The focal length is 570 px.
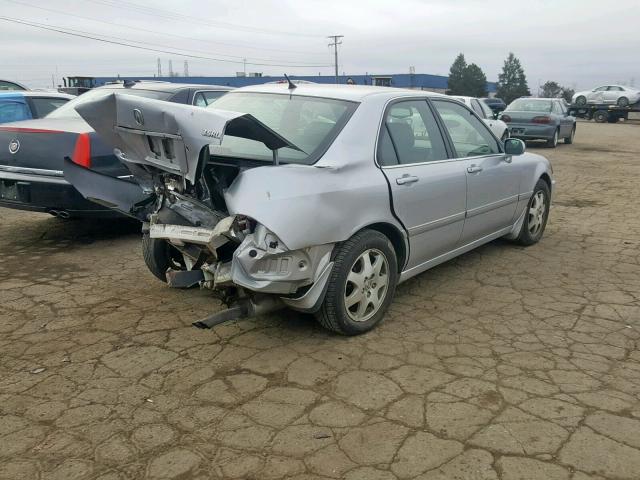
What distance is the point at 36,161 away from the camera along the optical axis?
5.32 metres

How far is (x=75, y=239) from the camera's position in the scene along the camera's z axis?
6133 mm

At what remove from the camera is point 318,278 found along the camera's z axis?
337 cm

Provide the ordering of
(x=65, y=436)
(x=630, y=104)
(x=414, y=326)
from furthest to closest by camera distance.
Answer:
(x=630, y=104) > (x=414, y=326) > (x=65, y=436)

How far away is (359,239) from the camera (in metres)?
3.56

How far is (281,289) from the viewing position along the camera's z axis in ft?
10.6

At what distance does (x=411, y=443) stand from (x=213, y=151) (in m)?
2.26

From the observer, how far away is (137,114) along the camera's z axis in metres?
3.22

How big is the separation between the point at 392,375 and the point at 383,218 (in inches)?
40.3

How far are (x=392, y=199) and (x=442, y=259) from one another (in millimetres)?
1044

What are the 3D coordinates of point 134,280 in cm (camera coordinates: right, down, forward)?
(-158, 35, 483)

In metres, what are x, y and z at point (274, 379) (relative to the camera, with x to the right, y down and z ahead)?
(-0.26, 0.80, 3.23)

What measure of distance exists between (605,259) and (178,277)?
4.32 metres

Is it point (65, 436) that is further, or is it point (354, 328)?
point (354, 328)

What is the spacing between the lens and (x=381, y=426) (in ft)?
9.16

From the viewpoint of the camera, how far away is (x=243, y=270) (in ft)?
10.3

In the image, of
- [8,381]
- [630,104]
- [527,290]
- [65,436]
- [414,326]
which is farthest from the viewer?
[630,104]

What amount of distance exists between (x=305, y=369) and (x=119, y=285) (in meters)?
2.12

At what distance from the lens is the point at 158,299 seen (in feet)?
14.5

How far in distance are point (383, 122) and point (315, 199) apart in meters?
0.98

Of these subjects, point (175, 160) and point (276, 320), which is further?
point (276, 320)

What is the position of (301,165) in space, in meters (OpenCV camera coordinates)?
(-0.11, -0.45, 3.43)
